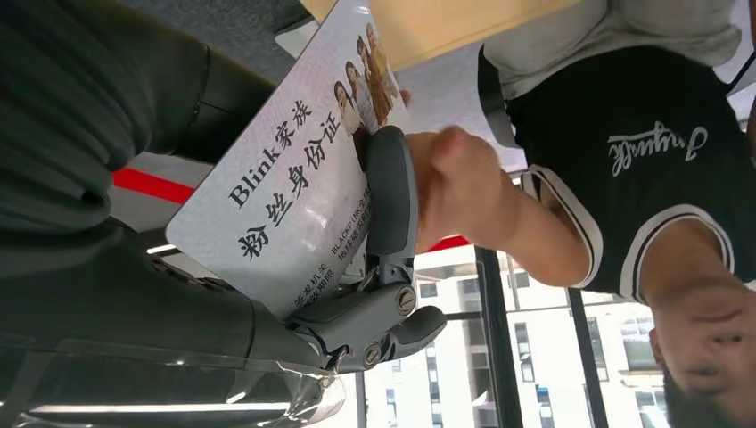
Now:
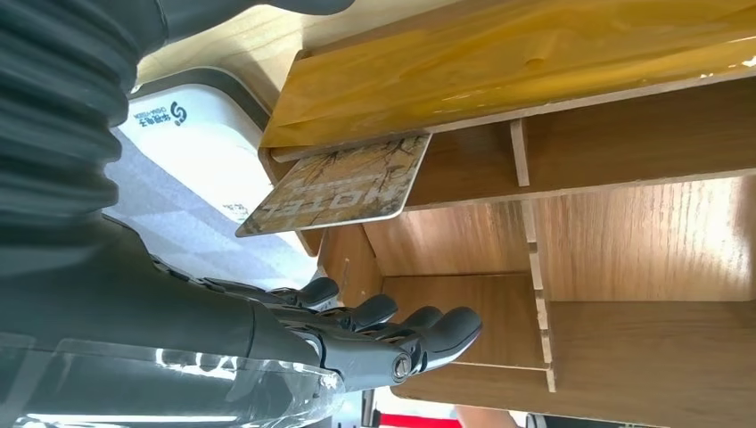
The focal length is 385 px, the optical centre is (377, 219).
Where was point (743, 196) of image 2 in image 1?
out of view
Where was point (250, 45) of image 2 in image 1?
out of view
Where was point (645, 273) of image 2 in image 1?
out of view
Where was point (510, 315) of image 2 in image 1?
out of view
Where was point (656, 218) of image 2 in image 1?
out of view
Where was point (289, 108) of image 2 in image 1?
out of view
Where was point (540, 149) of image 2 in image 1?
out of view
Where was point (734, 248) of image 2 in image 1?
out of view
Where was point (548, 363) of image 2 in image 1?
out of view
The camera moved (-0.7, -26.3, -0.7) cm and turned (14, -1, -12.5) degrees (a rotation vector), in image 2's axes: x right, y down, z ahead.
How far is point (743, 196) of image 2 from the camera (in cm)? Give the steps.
Same point in image 1: out of view, so can't triangulate
Depth ≈ 15.5 cm
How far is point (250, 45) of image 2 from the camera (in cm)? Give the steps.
Same point in image 1: out of view, so can't triangulate
Depth ≈ 18.9 cm
